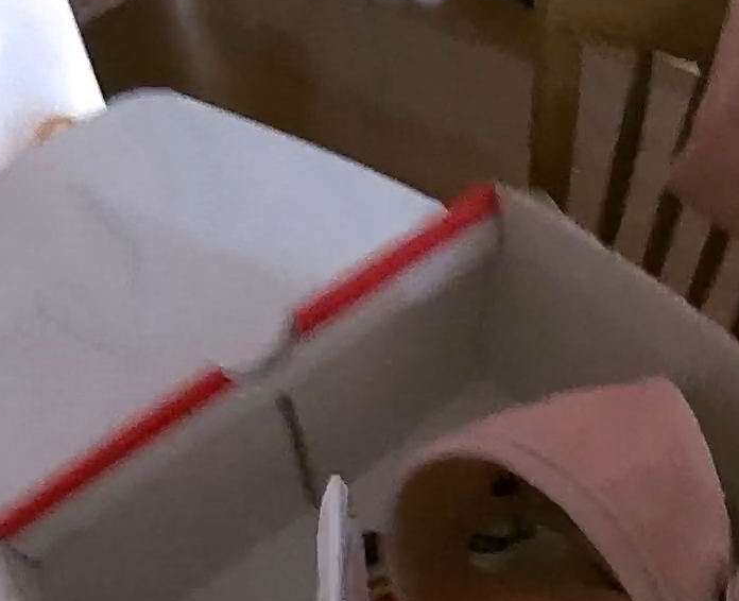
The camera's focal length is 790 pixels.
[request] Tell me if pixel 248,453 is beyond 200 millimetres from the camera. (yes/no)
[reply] yes
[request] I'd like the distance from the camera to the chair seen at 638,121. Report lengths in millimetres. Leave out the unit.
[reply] 673
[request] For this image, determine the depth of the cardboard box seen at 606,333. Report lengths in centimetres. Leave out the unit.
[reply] 27.2
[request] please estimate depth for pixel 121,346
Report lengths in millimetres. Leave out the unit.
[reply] 390
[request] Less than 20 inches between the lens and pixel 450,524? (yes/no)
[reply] yes
